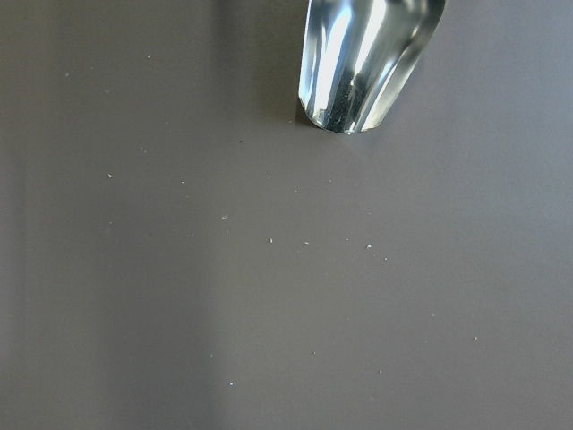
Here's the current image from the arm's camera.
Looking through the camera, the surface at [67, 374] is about 13.0 inches away.
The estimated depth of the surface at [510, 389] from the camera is 14.0 inches.
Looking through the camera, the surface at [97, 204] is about 12.9 inches away.
